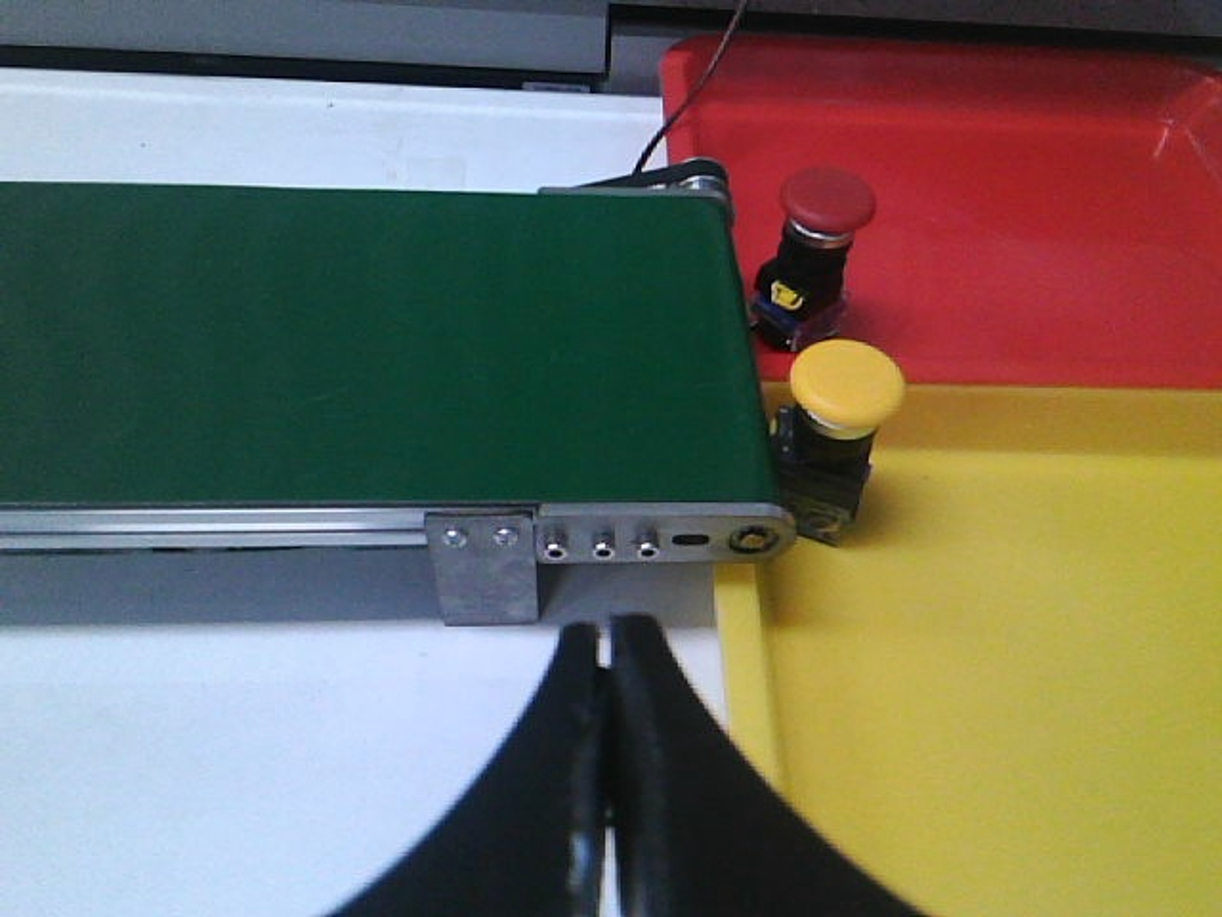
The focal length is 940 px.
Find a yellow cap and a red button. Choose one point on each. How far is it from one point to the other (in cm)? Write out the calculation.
Yellow cap: pixel (846, 383), depth ≈ 31.1 cm
Red button: pixel (825, 199), depth ≈ 37.0 cm
Gap in the image plane ≈ 7.6 cm
Depth gap = 37.0 − 31.1 = 5.9 cm
Total distance = √(gap in the image plane² + depth gap²) = √(7.6² + 5.9²) = 9.6 cm
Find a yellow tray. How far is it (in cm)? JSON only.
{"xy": [978, 688], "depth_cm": 32.8}
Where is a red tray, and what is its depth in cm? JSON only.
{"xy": [1041, 247], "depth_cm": 48.3}
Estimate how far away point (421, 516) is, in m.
0.28
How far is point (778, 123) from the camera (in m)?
0.54
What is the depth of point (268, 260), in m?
0.34
